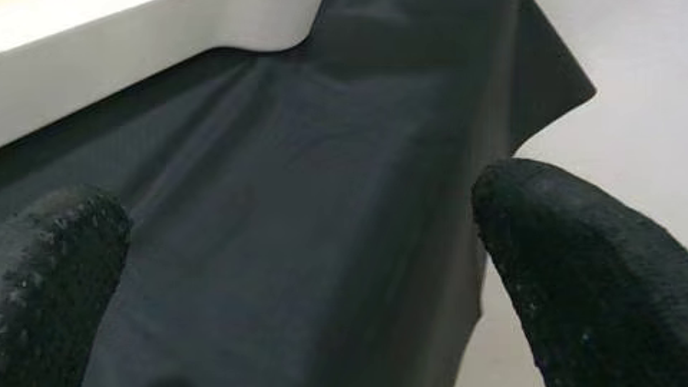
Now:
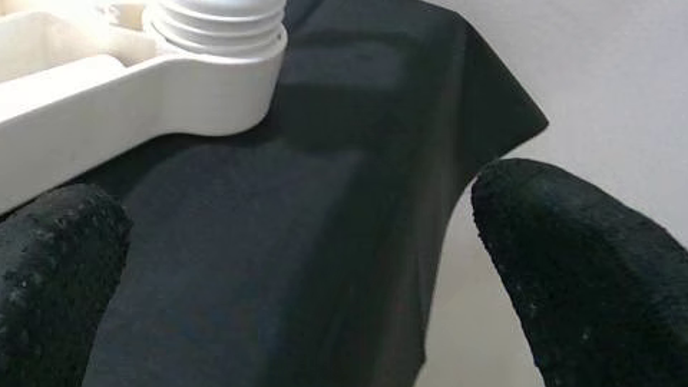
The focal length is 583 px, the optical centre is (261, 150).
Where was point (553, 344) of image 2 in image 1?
on the gripper
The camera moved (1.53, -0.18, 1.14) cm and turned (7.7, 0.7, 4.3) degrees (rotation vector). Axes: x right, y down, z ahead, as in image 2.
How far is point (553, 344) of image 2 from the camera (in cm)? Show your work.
In image 1: it moves with the camera, so can't triangulate
Estimated depth: about 7.8 cm
